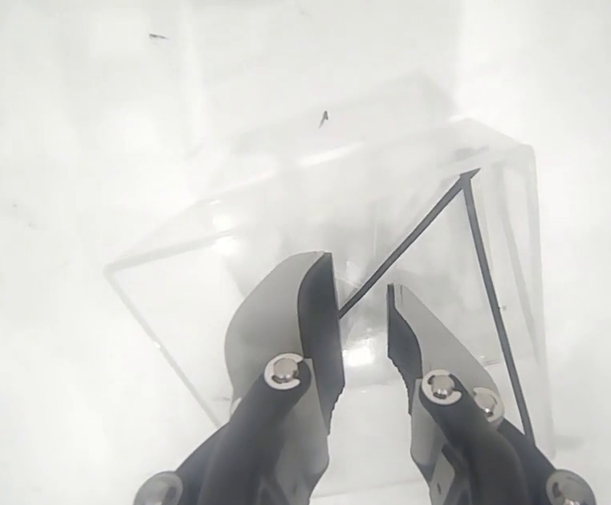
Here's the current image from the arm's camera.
- camera range to point (42, 469): 21.4 centimetres
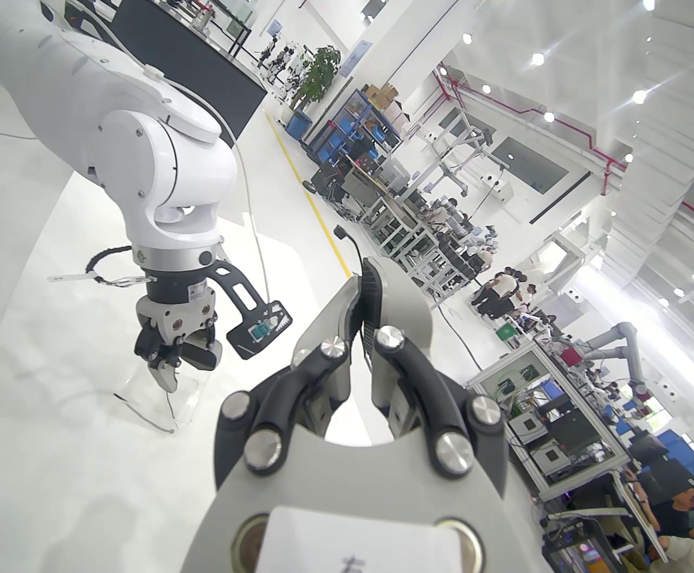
- camera range to point (417, 191): 510.1 centimetres
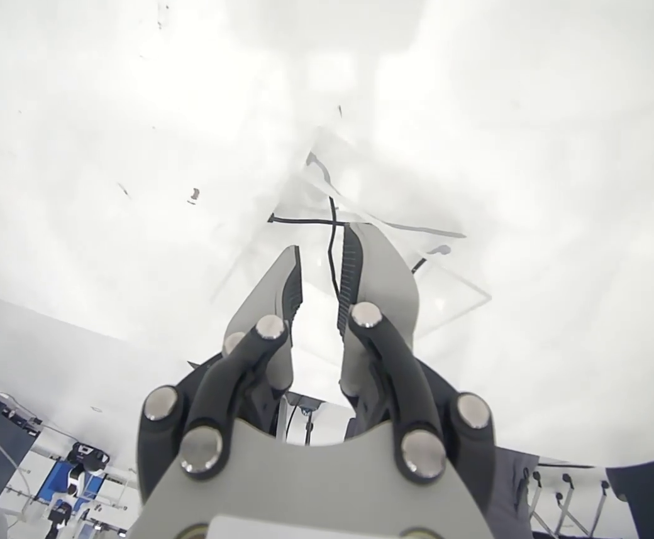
- camera range to point (108, 496): 377.7 centimetres
